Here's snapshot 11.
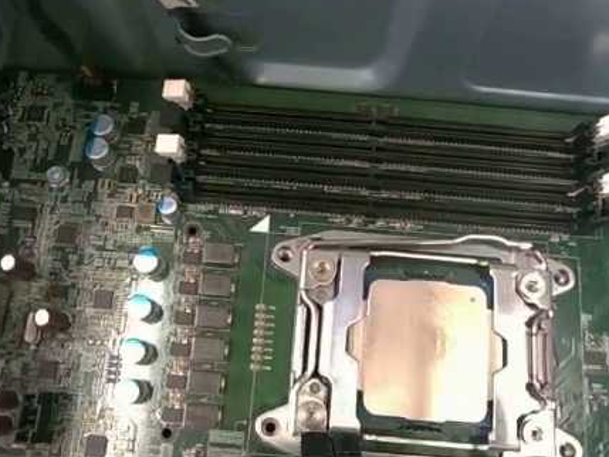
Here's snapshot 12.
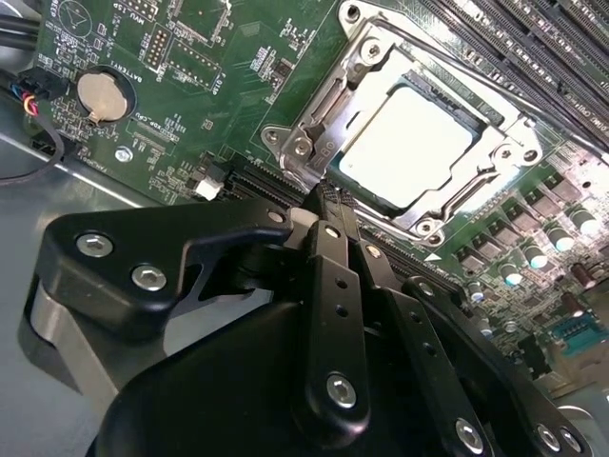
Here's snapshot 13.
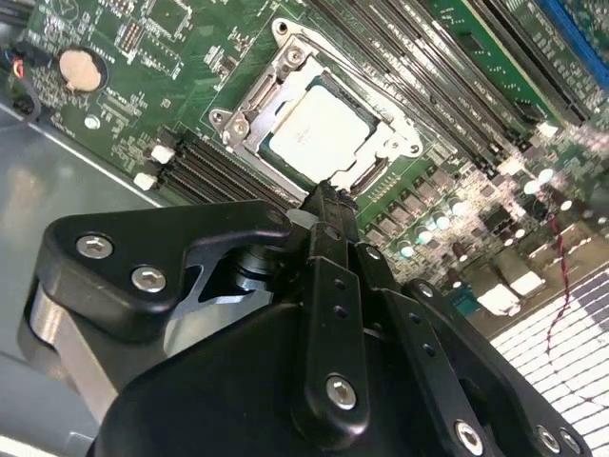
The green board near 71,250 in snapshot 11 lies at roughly 0.188 meters from the camera.
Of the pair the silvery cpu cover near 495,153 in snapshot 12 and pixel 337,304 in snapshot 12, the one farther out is the silvery cpu cover near 495,153 in snapshot 12.
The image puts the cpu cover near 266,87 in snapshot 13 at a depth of 0.188 meters.
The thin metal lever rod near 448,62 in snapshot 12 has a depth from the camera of 0.137 meters.
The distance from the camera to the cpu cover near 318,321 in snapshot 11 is 0.180 meters.
